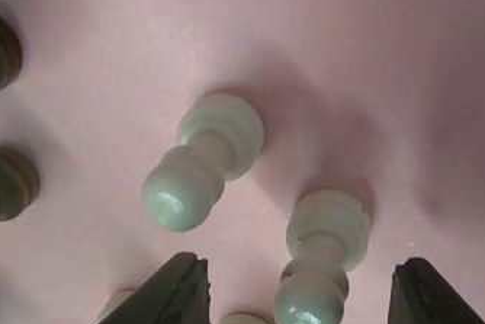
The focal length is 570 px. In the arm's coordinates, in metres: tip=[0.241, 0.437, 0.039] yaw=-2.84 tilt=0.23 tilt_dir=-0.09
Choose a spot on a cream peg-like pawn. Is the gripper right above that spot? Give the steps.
Cream peg-like pawn: pixel (221, 132)
Where the gripper would land: (304, 286)
Gap right in the picture ≈ -0.017 m
Gap up in the picture ≈ 0.022 m
Picture right, in the arm's axes = (cos(yaw), sin(yaw)) = (cos(-2.84), sin(-2.84)) = (-0.955, -0.297)
Picture up, in the arm's axes = (-sin(yaw), cos(yaw)) = (0.297, -0.955)
Move = gap right * picture right + gap up * picture up = -0.017 * (-0.955, -0.297) + 0.022 * (0.297, -0.955) = (0.023, -0.016) m
Target = tip + move = (0.241, 0.437) + (0.023, -0.016) = (0.264, 0.421) m
Distance to move = sqrt(0.023^2 + (-0.016)^2) = 0.028 m
Lined up (within 0.02 m)? 0.028 >= 0.02, so no
